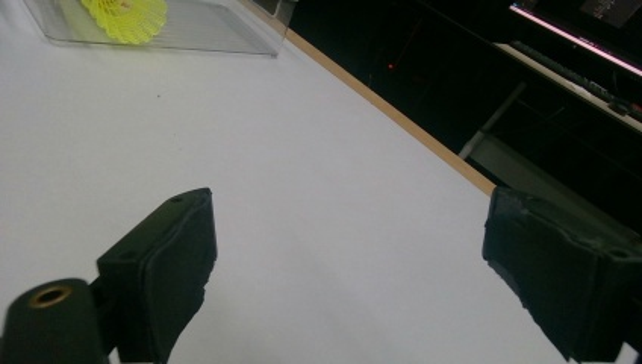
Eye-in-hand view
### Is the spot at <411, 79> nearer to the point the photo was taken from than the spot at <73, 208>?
No

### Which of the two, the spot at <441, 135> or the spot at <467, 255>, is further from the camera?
The spot at <441, 135> is deeper.

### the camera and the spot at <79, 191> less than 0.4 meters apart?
Yes

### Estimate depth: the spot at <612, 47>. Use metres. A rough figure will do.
Around 1.2 meters.

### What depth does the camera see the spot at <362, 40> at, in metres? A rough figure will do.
1.5 meters, roughly.

